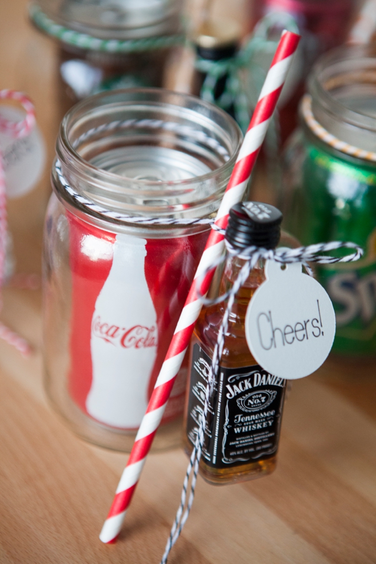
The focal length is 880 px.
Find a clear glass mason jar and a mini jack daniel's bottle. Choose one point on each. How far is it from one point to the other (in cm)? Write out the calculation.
Clear glass mason jar: pixel (126, 256), depth ≈ 35.8 cm
Mini jack daniel's bottle: pixel (237, 366), depth ≈ 34.4 cm
Difference across the image ≈ 6.2 cm
Depth difference = 35.8 - 34.4 = 1.4 cm
Total distance = sqrt(difference across the image^2 + depth difference^2) = sqrt(6.2^2 + 1.4^2) = 6.4 cm
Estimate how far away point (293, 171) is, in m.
0.457
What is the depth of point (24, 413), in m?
0.408
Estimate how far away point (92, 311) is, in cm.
37.0
